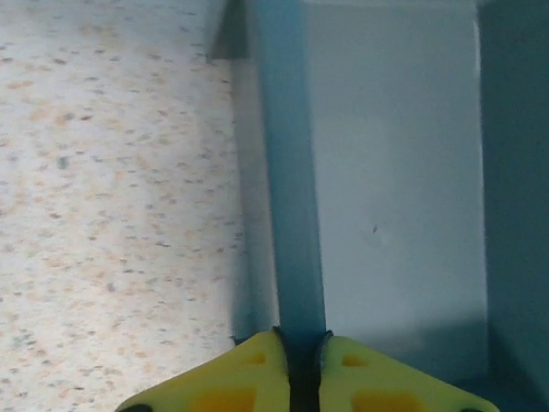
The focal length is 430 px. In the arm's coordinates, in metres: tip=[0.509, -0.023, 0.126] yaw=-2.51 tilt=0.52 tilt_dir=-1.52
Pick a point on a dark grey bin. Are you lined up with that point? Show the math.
Dark grey bin: at (290, 160)
Spot straight below the gripper: (234, 267)
Gap right in the picture ≈ -0.006 m (measured parallel to the ground, though from here the point appears right of the landing spot)
Gap up in the picture ≈ 0.043 m
Picture right, in the arm's axes = (cos(yaw), sin(yaw)) = (cos(-2.51), sin(-2.51)) = (-0.807, -0.590)
Picture up, in the arm's axes = (-sin(yaw), cos(yaw)) = (0.590, -0.807)
Move = gap right · picture right + gap up · picture up = -0.006 · (-0.807, -0.590) + 0.043 · (0.590, -0.807) = (0.030, -0.031) m
Goal = tip + move = (0.509, -0.023) + (0.030, -0.031) = (0.539, -0.054) m
Distance to move = √(0.030² + (-0.031)²) = 0.043 m
Lined up (within 0.02 m)? 0.043 ≥ 0.02, so no
